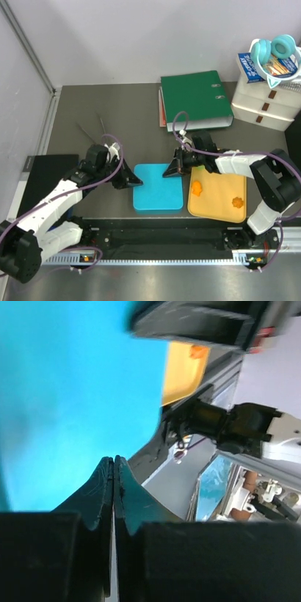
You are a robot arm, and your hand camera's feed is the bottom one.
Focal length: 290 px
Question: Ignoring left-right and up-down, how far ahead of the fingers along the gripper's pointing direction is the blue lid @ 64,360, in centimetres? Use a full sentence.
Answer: Looking down the gripper's axis, the fingertips are behind the blue lid @ 64,360 by 4.9 centimetres.

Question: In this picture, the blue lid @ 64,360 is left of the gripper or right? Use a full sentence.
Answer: With the gripper as reference, the blue lid @ 64,360 sits to the left.

